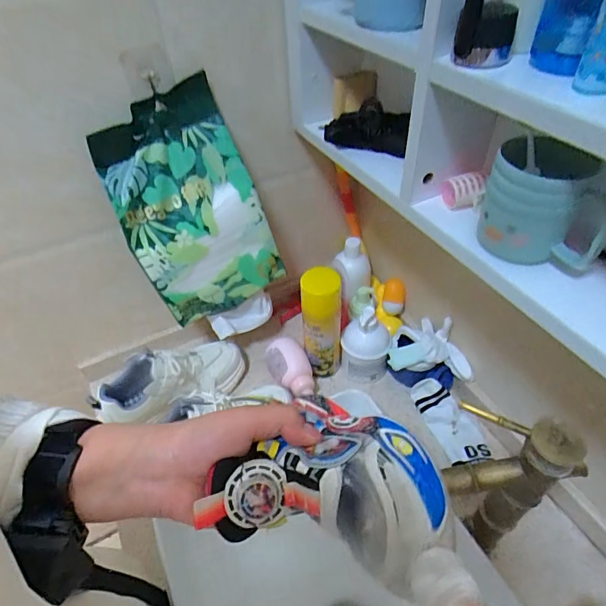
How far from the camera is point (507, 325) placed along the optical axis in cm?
63.2

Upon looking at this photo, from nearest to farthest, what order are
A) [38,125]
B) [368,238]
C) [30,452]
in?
[30,452], [38,125], [368,238]

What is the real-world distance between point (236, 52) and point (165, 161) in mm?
176

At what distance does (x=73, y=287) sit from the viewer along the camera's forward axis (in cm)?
68.6

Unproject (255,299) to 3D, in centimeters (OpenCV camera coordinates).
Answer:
(-8.6, -0.7, 75.3)

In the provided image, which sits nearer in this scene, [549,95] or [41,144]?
[549,95]

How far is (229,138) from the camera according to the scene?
0.58 m

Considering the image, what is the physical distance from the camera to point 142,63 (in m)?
0.54

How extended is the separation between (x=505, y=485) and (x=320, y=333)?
34.2cm

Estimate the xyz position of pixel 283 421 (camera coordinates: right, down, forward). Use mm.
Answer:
(-13, 78, 275)

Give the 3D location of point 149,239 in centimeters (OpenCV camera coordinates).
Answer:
(-21.7, -8.9, 59.3)

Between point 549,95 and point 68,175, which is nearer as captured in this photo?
point 549,95

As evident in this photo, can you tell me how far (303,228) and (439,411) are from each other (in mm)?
422

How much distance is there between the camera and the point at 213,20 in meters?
0.51

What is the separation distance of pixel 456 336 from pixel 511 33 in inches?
18.42

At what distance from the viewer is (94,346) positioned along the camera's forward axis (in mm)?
766

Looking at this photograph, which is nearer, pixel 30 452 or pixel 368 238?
pixel 30 452

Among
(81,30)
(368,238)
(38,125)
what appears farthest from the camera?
(368,238)

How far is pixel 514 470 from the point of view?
41.6cm

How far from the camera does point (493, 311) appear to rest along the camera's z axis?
0.65 meters

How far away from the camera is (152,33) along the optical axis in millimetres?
495

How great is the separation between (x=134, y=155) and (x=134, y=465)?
1.431ft

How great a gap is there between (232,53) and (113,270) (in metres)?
0.38
